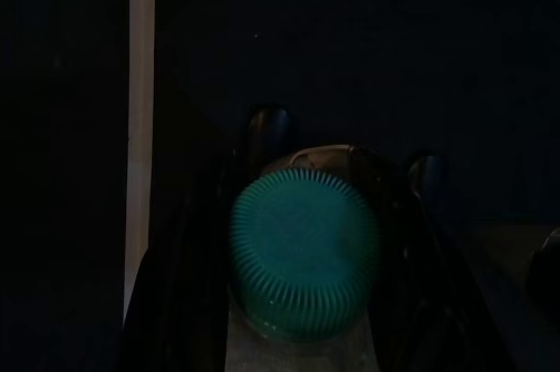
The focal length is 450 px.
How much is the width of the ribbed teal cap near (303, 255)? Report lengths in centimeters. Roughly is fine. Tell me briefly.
3 centimeters
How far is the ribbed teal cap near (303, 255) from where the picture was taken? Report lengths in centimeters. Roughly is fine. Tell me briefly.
Estimated at 8 centimeters.
